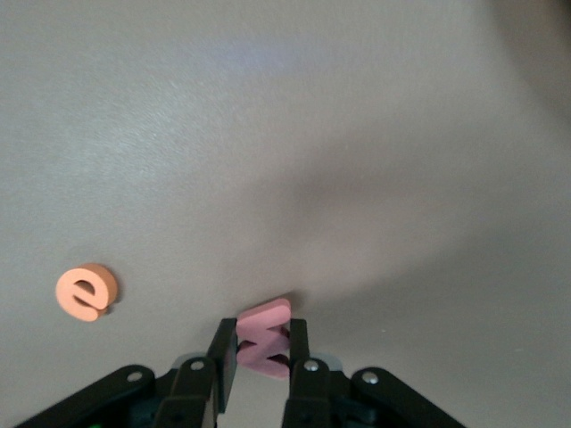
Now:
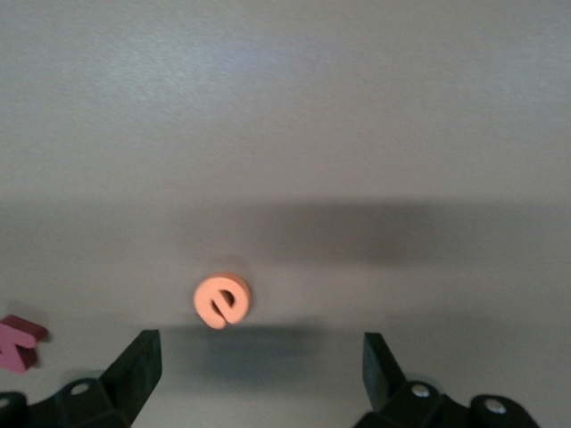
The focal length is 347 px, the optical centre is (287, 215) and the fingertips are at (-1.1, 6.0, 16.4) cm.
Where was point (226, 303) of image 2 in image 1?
[87, 292]
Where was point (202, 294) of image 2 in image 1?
[62, 293]
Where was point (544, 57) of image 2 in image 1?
out of view
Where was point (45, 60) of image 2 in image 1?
out of view
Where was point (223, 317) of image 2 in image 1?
[92, 307]
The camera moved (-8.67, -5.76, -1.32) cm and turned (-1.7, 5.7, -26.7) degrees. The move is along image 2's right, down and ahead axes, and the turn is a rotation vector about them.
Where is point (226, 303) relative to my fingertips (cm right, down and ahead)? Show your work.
Match in image 1: (87, 292)
Lens distortion: small
With the camera's turn undone = (87, 292) rotated by (1.7, -5.7, 26.7) degrees = (27, 174)
Parallax in x = 27 - 226 = -199 px
Pixels from centre = 27 - 287 = -260 px
Depth = (focal length × move right - pixels from centre × move ahead) / parallax = (347 × (-8.67) - (-260) × (-1.32)) / (-199) = (-3008.49 - 343.2) / (-199) = -3351.69 / (-199) = 16.8 cm
Right of the camera = (x - centre x) × depth / focal length = (226 - 287) × 16.8 / 347 = -3.0 cm
Down from the camera = (y - centre y) × depth / focal length = (303 - 215) × 16.8 / 347 = 4.3 cm
Offset = (right, down, depth) - fingertips = (-3.0, 4.3, 16.8) - (-1.1, 6.0, 16.4) = (-1.9, -1.7, 0.4) cm
Between the fingers? maybe
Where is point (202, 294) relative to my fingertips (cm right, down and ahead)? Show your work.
Match in image 1: (62, 293)
Lens distortion: small
With the camera's turn undone = (62, 293) rotated by (1.7, -5.7, 26.7) degrees = (1, 163)
Parallax in x = 1 - 202 = -201 px
Pixels from centre = 1 - 287 = -286 px
Depth = (focal length × move right - pixels from centre × move ahead) / parallax = (347 × (-8.67) - (-286) × (-1.32)) / (-201) = (-3008.49 - 377.52) / (-201) = -3386.01 / (-201) = 16.8 cm
Right of the camera = (x - centre x) × depth / focal length = (202 - 287) × 16.8 / 347 = -4.1 cm
Down from the camera = (y - centre y) × depth / focal length = (294 - 215) × 16.8 / 347 = 3.8 cm
Offset = (right, down, depth) - fingertips = (-4.1, 3.8, 16.8) - (-1.1, 6.0, 16.4) = (-3.0, -2.2, 0.4) cm
Between the fingers? no
